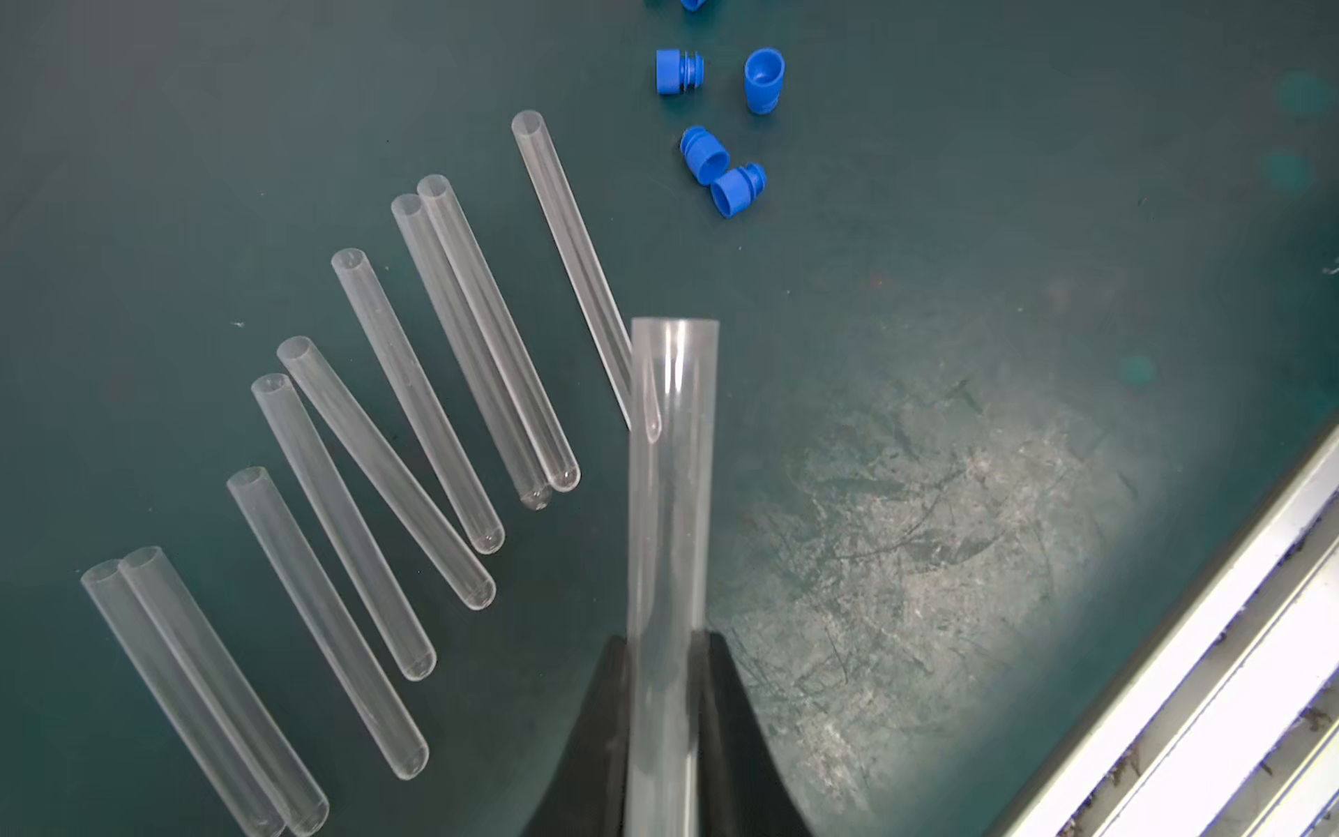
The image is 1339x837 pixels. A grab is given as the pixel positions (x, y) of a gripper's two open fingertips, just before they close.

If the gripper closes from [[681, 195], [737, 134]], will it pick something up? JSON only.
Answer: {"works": true}

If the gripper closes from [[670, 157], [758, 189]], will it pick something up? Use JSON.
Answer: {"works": false, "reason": "slips"}

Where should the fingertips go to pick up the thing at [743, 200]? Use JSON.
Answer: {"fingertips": [[683, 212], [745, 133]]}

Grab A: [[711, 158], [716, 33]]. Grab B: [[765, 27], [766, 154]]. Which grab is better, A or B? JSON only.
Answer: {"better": "B", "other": "misses"}

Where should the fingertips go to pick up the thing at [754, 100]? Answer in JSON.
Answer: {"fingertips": [[720, 91], [808, 89]]}

